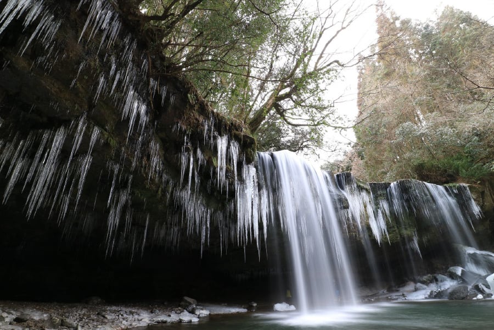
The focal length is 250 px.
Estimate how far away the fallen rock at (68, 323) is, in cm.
470.7
